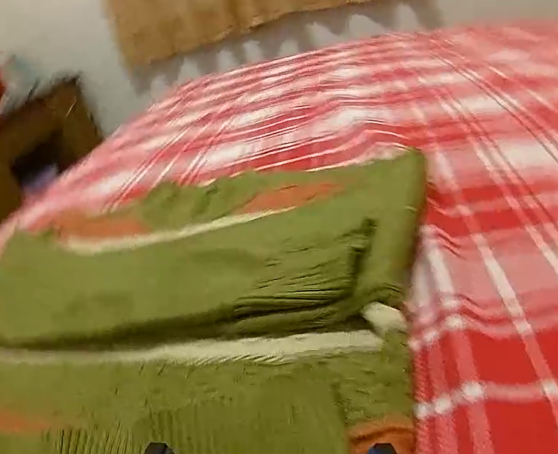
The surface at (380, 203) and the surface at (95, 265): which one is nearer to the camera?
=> The surface at (380, 203)
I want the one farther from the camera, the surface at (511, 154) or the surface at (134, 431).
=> The surface at (511, 154)
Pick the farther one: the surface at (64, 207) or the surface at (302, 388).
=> The surface at (64, 207)
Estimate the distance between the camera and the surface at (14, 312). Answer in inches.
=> Approximately 12.4 in
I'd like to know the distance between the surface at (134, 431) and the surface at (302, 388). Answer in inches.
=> Approximately 3.2 in
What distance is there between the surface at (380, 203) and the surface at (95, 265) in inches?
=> Approximately 9.0 in
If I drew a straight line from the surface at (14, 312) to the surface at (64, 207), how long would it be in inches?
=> Approximately 11.0 in
